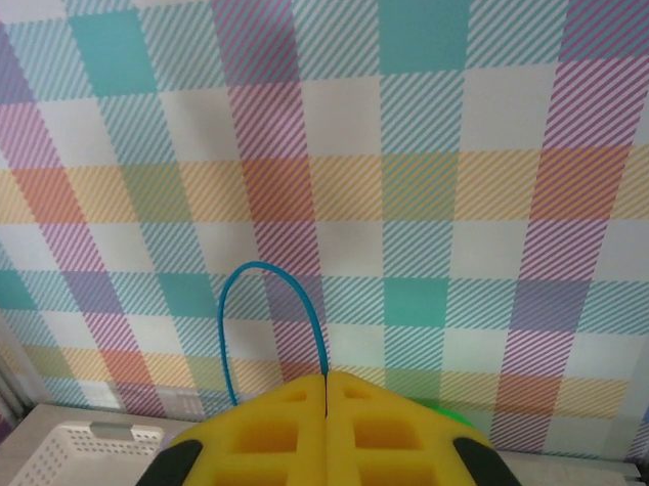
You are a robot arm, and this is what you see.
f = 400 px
Range to the surface at [554, 362]? Roughly 59.0cm from the viewpoint.
Tell me if the surface at [347, 449] is beyond 4cm from the camera. Yes or no? Yes
Estimate, in the real 3D scene, the distance from the surface at [95, 159] to the surface at [549, 354]. It's about 69.4cm.
Which of the surface at [360, 317] and the surface at [150, 65] is at the front, depth-wise? The closer one is the surface at [150, 65].
closest to cam between the surface at [535, 196] and the surface at [549, 354]? The surface at [535, 196], by the look of it.
what is distance of the surface at [95, 159] to the camera It's roughly 53.6cm from the lens.
